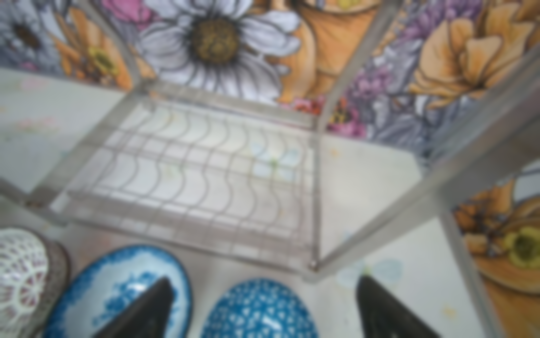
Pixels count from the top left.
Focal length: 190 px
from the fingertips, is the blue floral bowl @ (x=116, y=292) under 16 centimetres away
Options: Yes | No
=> No
